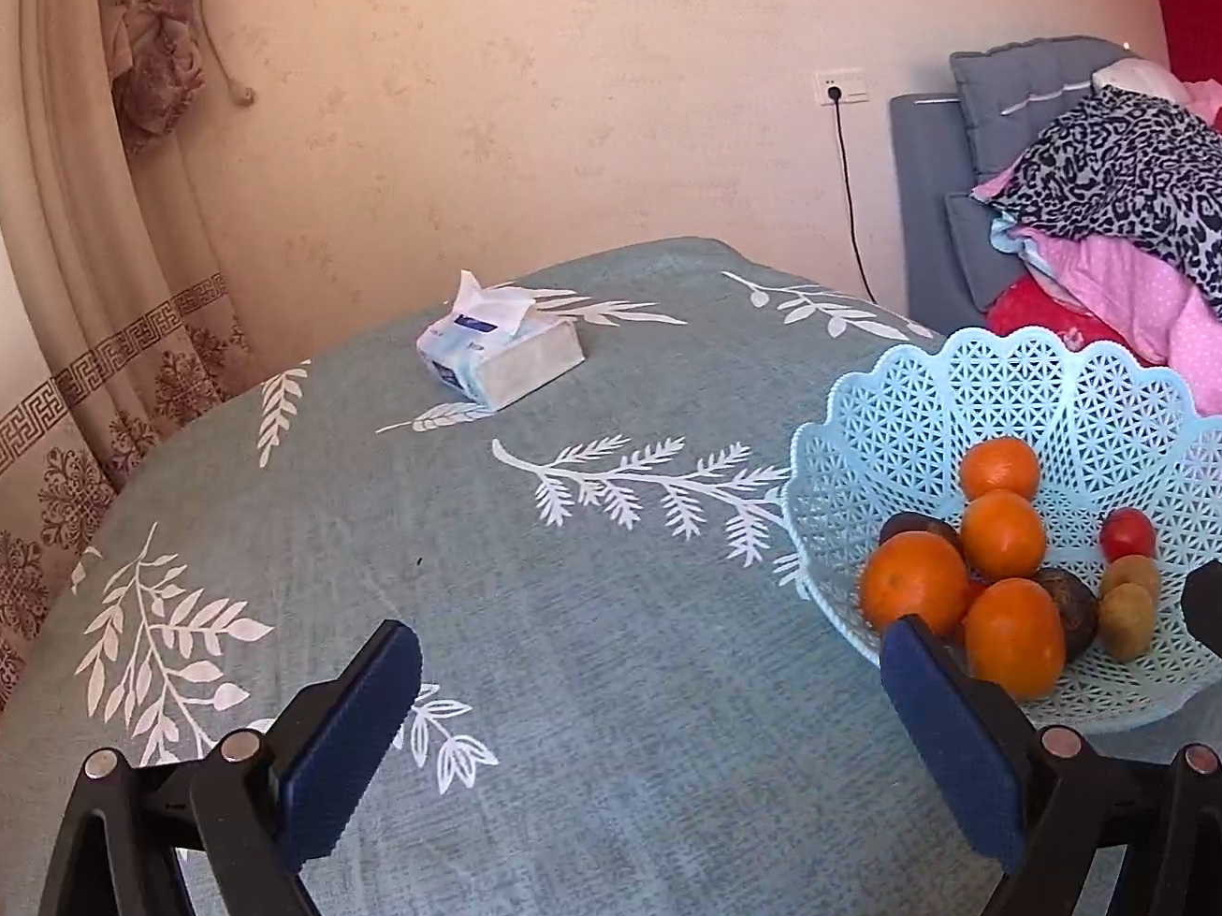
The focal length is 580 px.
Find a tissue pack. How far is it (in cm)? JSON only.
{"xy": [492, 345], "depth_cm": 40.4}
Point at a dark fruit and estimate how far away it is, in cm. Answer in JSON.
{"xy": [1074, 599], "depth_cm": 16.5}
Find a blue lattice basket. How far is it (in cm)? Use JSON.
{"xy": [1115, 429], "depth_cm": 21.7}
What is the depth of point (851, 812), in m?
0.149
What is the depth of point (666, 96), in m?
1.103
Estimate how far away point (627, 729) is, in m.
0.199
